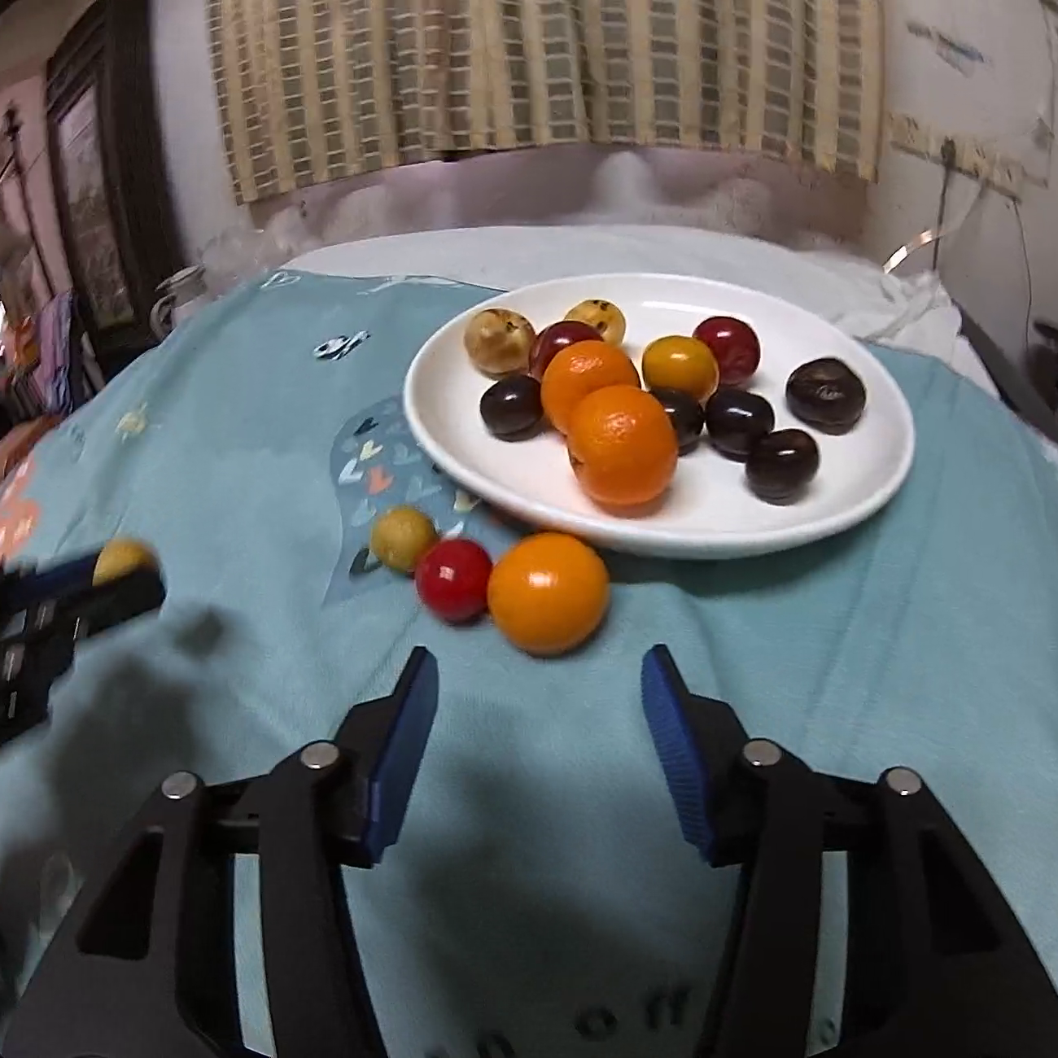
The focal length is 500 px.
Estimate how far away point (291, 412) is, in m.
0.282
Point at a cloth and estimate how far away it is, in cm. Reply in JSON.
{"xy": [528, 931], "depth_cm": 10.0}
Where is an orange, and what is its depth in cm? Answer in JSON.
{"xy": [546, 596], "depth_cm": 15.1}
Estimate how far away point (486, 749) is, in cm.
14.2
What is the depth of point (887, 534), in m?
0.171
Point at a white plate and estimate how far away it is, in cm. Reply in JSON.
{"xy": [709, 516], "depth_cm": 19.3}
